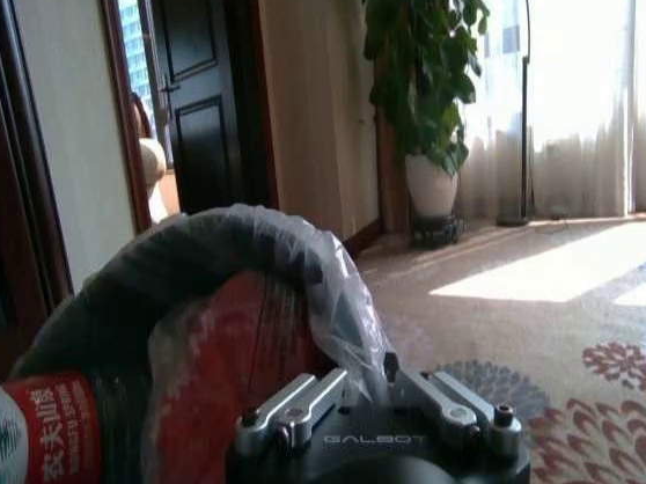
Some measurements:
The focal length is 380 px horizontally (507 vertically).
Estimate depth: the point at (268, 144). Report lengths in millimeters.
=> 2272
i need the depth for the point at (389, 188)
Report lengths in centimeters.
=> 271.6
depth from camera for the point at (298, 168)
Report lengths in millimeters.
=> 2322
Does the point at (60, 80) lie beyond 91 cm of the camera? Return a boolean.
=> true
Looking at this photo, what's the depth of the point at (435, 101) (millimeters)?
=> 1993
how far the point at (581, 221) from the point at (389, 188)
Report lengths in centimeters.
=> 123.8
